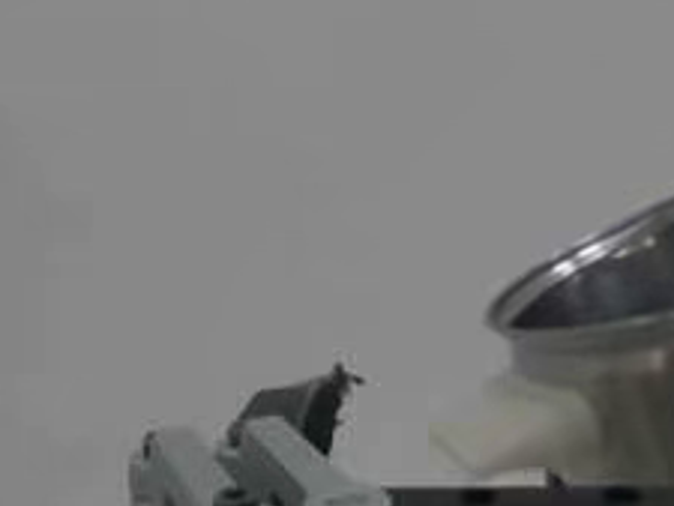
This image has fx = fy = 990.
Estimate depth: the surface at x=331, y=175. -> roughly 71.8 cm
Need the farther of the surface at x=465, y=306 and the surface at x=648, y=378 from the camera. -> the surface at x=465, y=306
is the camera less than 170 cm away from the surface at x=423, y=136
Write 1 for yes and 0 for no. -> 1
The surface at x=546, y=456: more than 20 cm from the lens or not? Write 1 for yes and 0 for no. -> 1
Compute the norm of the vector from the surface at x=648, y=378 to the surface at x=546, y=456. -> roughly 4.6 cm
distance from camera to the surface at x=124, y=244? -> roughly 71.9 cm
